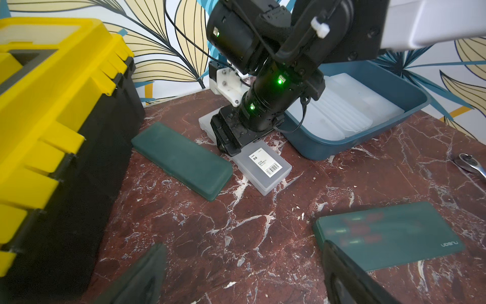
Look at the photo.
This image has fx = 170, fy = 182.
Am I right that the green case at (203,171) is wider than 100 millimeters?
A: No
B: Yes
A
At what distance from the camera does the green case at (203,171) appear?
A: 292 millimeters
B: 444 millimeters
A
